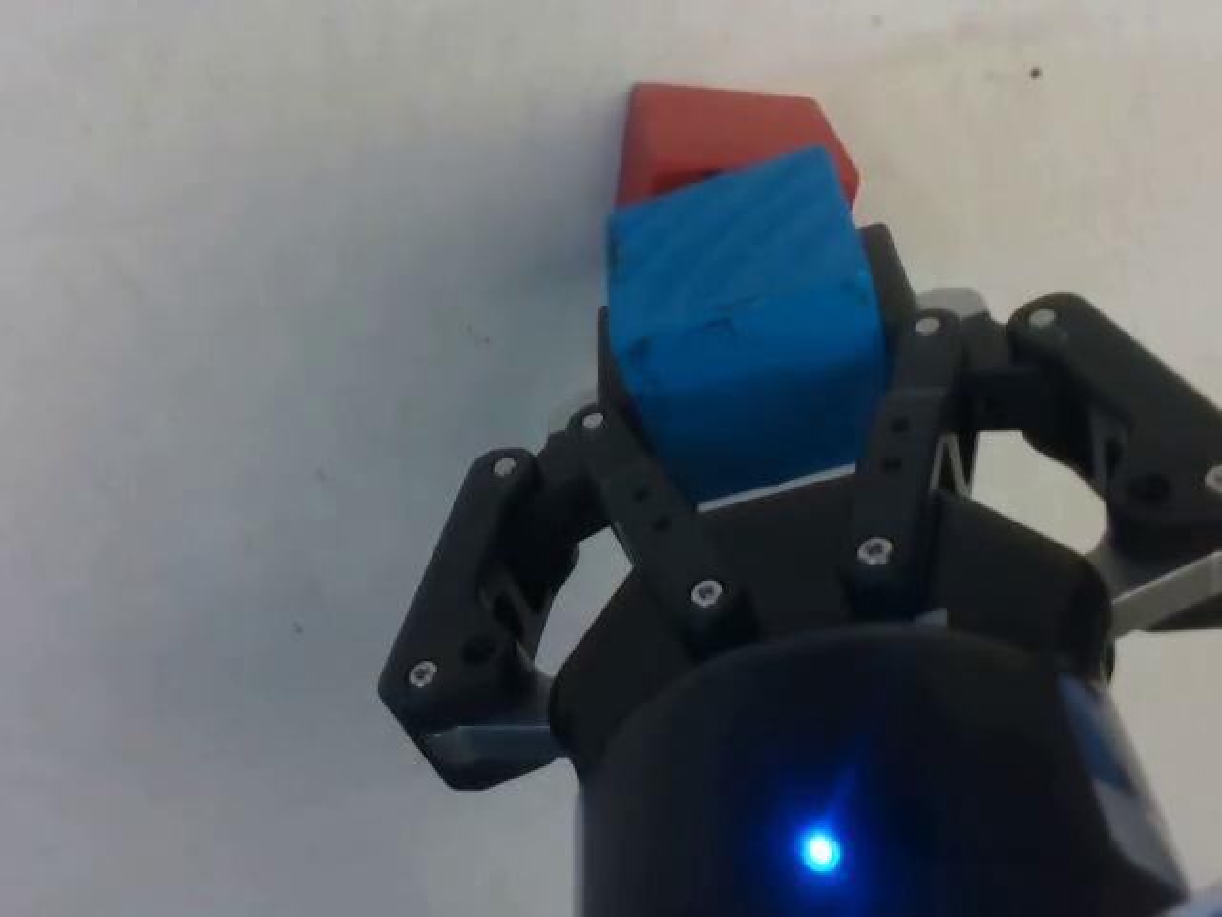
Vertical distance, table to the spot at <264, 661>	0 inches
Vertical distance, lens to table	12 inches
